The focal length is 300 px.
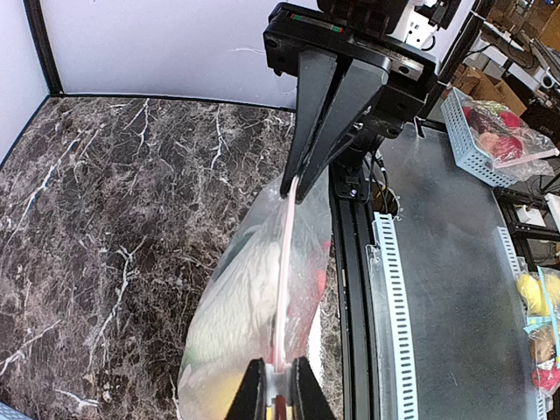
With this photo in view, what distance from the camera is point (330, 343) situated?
407 millimetres

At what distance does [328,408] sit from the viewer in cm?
6.2

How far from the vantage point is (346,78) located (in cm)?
13.7

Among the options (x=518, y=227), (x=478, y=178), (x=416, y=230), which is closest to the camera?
(x=416, y=230)

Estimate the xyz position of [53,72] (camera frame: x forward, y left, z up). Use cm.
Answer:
(59.6, 58.7, 37.3)

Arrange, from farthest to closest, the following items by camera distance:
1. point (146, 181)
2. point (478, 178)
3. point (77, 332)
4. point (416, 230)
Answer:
point (478, 178)
point (416, 230)
point (146, 181)
point (77, 332)

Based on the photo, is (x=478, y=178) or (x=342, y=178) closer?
(x=342, y=178)

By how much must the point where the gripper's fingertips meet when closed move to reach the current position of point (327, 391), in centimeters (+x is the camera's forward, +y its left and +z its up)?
(27.4, -7.5, -20.0)

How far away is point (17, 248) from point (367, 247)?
2.033 feet

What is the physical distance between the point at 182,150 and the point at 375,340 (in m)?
0.486

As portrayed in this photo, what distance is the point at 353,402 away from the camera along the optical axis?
362 millimetres

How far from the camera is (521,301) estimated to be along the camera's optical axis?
0.494 metres

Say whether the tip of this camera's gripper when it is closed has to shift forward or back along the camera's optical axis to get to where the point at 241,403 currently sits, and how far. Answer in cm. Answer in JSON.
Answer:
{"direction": "back", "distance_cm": 2.7}

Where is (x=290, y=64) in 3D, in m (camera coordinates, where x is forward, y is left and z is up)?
(0.172, -0.011, 0.091)

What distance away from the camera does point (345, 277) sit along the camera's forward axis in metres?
0.474

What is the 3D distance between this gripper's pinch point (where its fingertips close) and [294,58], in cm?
16.0

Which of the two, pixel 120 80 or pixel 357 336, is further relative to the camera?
pixel 120 80

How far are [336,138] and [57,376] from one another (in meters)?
0.461

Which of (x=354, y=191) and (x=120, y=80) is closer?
(x=354, y=191)

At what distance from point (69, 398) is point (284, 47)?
1.560 feet

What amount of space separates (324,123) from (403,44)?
2.64 inches

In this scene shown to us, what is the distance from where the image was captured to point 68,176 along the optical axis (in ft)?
1.583

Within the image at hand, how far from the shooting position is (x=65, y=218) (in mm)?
437

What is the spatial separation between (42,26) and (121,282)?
660mm

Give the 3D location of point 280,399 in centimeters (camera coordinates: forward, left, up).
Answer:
(8.1, -0.2, -5.9)

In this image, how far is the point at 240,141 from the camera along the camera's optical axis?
1.957 ft

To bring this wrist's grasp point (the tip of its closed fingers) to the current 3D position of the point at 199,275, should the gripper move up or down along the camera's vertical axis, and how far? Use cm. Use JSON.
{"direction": "down", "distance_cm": 4.1}
